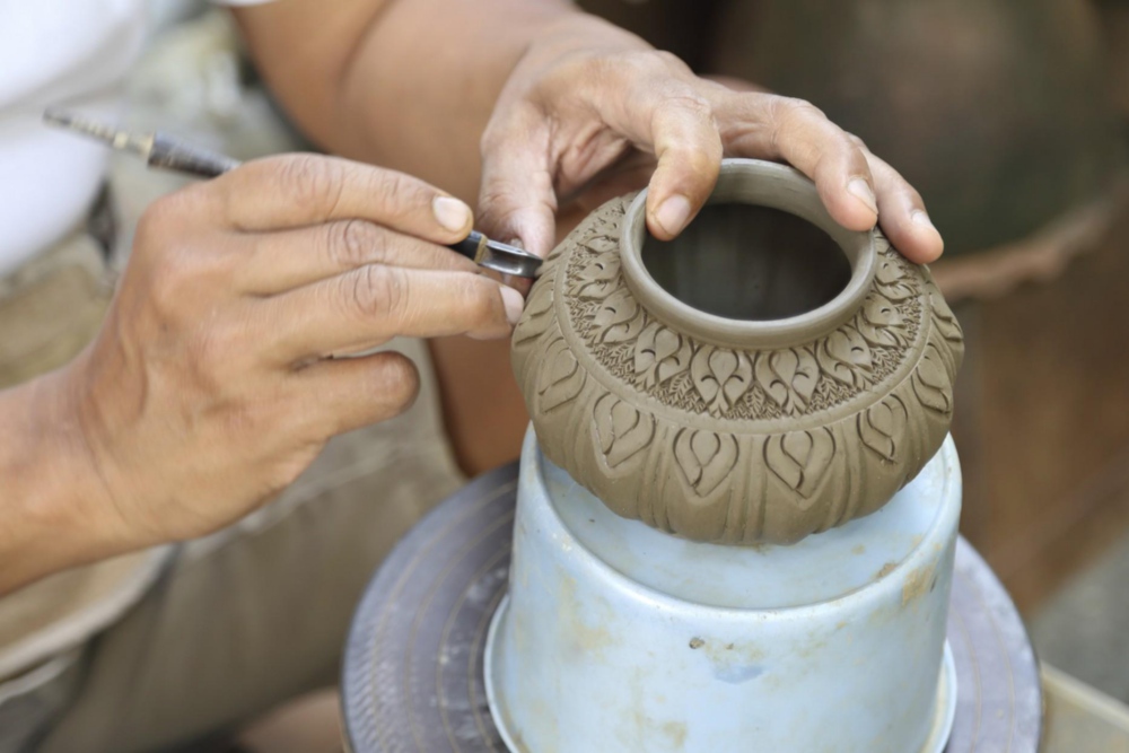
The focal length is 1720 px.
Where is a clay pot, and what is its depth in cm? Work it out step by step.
Location: (736, 364)
Opposite edges: (513, 347), (953, 377)
Apparent size = √((953 - 513)² + (377 - 347)²) = 441 px
Physical size ≈ 11.7 cm
Distance = focal length × physical size / apparent size = 1720 × 11.7 / 441 = 45.6 cm
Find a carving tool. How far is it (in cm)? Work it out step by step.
Location: (222, 164)
Opposite edges: (43, 116), (537, 269)
Apparent size = √((537 - 43)² + (269 - 116)²) = 517 px
Physical size ≈ 15.8 cm
Distance = focal length × physical size / apparent size = 1720 × 15.8 / 517 = 52.6 cm
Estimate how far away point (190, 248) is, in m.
0.510
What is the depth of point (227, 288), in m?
0.506
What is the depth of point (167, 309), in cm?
51.4
